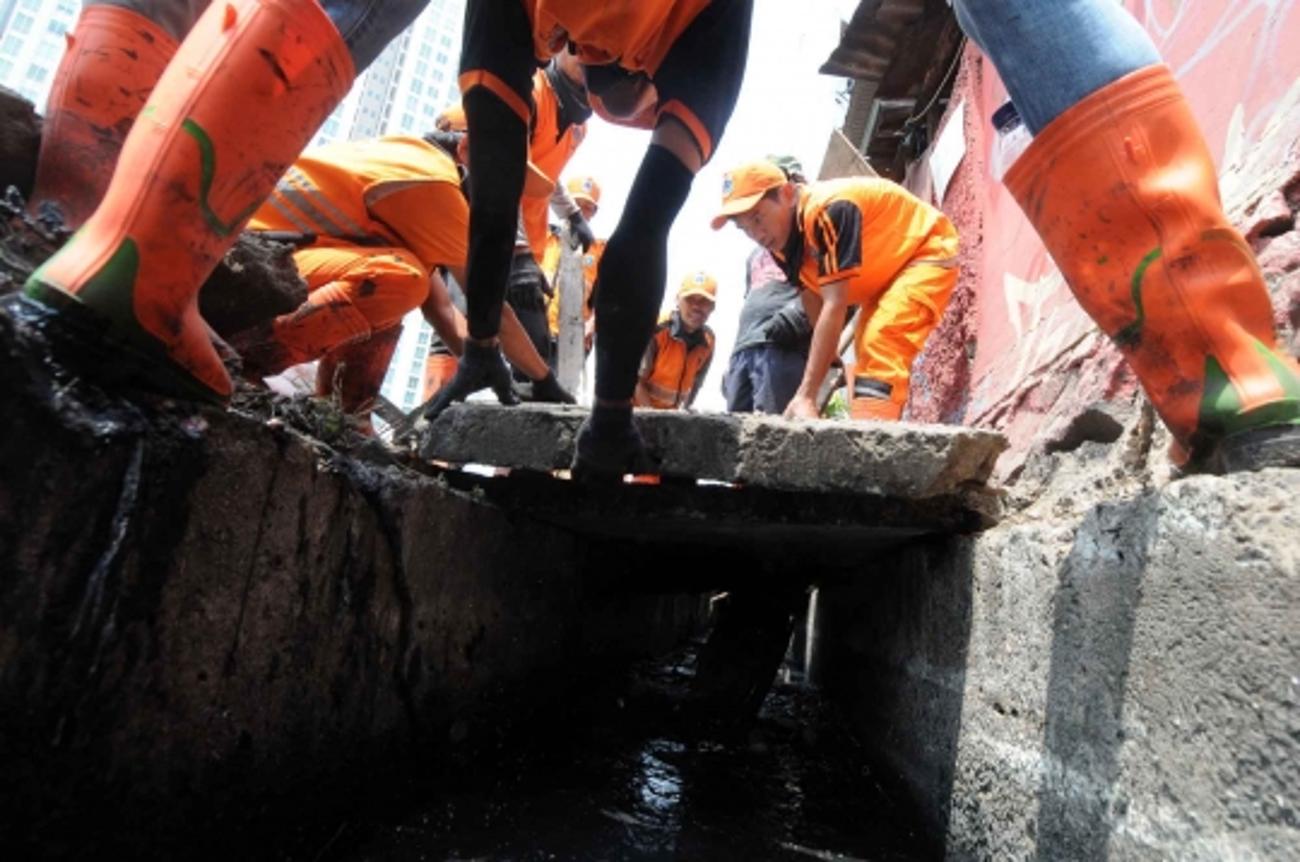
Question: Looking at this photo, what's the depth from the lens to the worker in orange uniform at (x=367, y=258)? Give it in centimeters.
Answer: 254.2 centimeters

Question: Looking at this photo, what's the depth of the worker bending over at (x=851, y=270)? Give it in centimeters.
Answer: 306.0 centimeters

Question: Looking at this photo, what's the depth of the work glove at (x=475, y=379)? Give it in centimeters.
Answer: 188.3 centimeters

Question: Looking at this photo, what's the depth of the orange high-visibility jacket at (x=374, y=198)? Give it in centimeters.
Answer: 258.2 centimeters

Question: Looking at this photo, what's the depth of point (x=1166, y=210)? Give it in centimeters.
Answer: 119.0 centimeters

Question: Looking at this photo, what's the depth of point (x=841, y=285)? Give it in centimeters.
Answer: 307.4 centimeters

